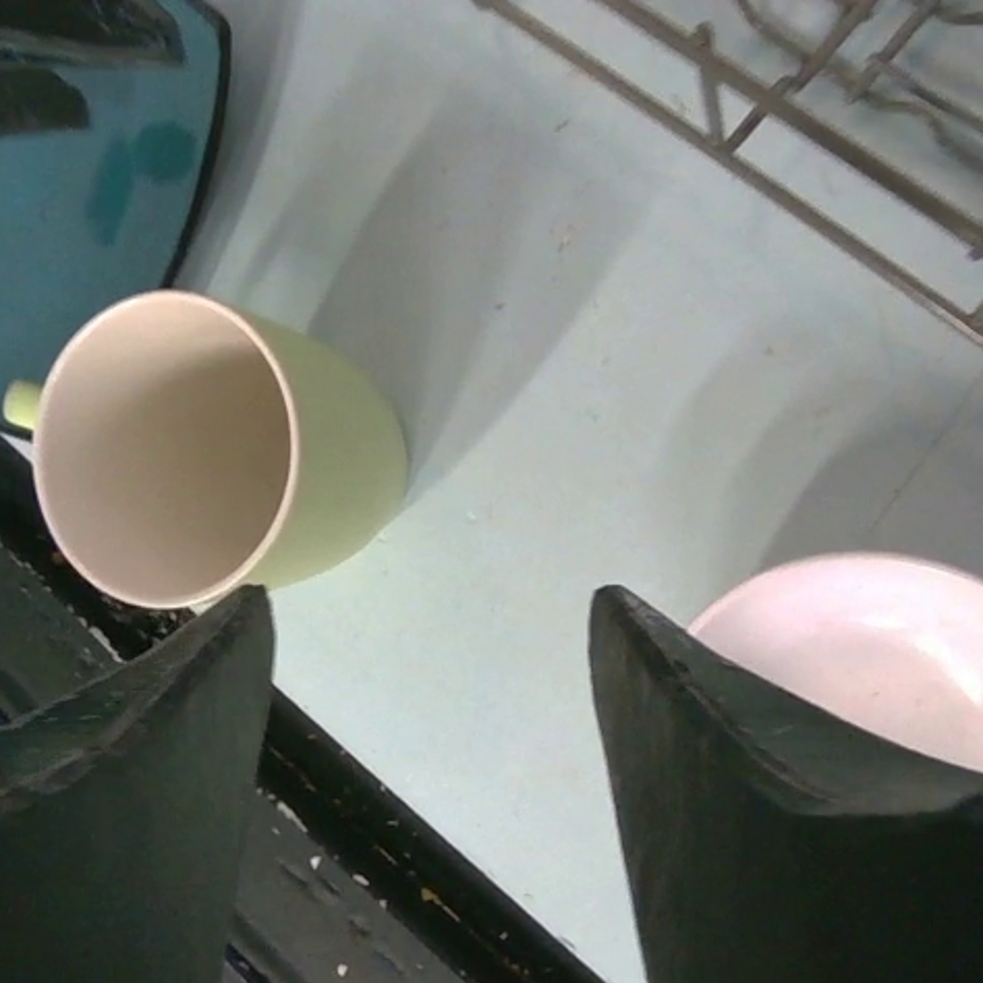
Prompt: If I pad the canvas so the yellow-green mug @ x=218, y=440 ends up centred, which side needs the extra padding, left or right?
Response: Left

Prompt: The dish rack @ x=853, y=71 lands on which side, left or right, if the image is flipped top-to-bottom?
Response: Right

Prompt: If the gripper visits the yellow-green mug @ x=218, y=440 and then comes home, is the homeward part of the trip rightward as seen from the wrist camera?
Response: Yes

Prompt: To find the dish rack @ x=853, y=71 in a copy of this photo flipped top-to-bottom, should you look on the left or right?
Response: Right

